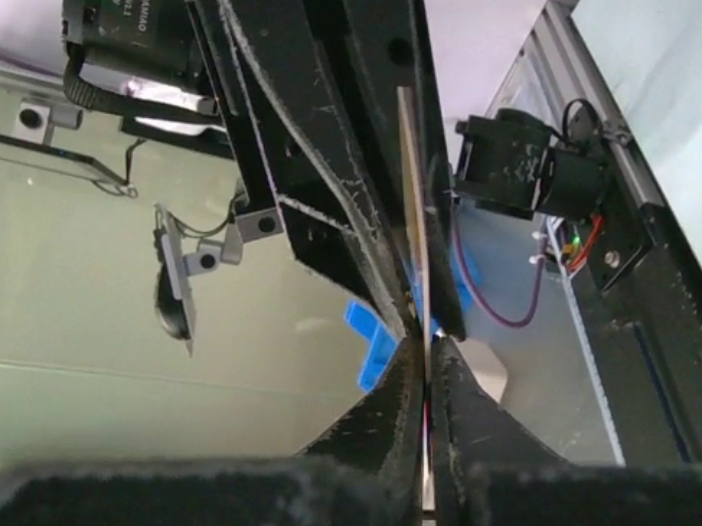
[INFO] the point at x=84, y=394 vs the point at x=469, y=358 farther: point at x=84, y=394
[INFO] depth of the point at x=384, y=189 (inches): 6.5
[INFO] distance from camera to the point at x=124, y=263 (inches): 56.2
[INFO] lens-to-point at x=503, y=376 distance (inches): 26.8
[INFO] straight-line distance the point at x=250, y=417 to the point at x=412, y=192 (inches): 68.7
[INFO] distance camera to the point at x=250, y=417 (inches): 71.5
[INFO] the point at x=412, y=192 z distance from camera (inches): 6.3
